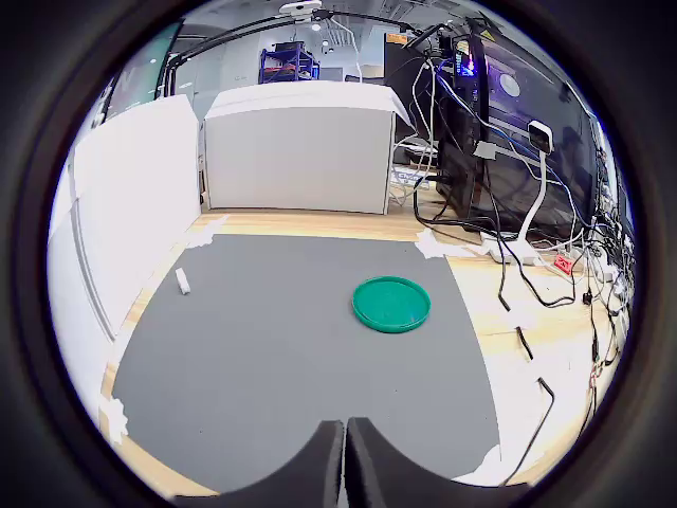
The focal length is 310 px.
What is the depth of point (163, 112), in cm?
29.5
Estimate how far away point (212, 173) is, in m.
0.485
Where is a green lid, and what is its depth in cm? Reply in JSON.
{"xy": [391, 304], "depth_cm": 32.1}
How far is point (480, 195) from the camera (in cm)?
45.0
